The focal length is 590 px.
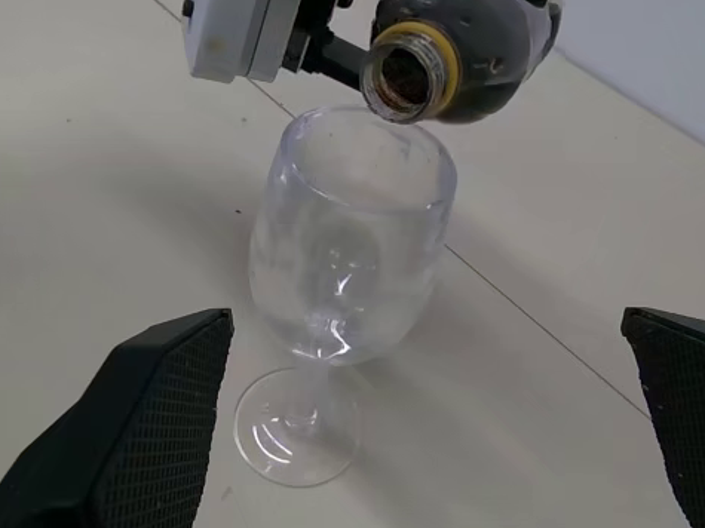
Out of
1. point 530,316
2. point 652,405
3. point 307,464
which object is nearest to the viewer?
point 652,405

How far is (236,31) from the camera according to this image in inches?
7.41

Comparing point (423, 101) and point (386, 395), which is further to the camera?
point (386, 395)

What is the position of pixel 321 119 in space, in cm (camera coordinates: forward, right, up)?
(20.2, -1.0, 5.0)

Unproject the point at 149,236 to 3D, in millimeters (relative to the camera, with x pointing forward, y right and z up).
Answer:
(370, -128, 17)

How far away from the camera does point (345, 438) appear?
1.011 feet

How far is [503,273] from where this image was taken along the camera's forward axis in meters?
0.423

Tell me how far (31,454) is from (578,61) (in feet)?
2.501

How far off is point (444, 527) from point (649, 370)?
0.225 m

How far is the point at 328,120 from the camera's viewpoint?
20.5cm

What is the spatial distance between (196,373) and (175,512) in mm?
20

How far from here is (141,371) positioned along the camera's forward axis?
0.238 feet

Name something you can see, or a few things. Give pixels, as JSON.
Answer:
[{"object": "glass", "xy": [348, 264]}]

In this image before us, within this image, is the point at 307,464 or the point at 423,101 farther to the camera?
the point at 307,464

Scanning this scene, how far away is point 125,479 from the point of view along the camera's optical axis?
0.204ft

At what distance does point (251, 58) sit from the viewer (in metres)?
0.198

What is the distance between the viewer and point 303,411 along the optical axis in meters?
0.314

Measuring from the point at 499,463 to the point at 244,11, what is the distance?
0.849ft
